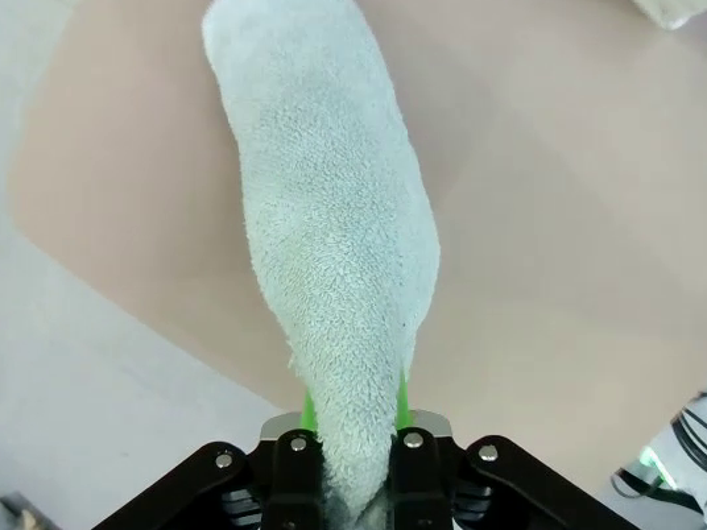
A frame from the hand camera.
Query: Guess how far the mint-green towel at x=333, y=228 is from the lens.
Result: 13.8 cm.
Query: Guess how far pixel x=153, y=170 is from the lens.
Result: 28.7 cm.
Query: Guess how far pixel x=154, y=120 is from the lens.
Result: 27.4 cm.
Query: Guess how far pixel x=131, y=276 is from the lens.
Result: 31.5 cm.
Query: Guess how far pixel x=327, y=187 is from the lens.
Result: 14.5 cm.
Query: Guess how far pixel x=352, y=382 is from the lens.
Result: 11.8 cm.
Query: farther from camera: pixel x=482, y=281 or pixel x=393, y=477?
Result: Pixel x=482, y=281.
Query: Estimate the true distance between the mint-green towel at x=333, y=228 and pixel x=482, y=281.
Result: 20.2 cm.
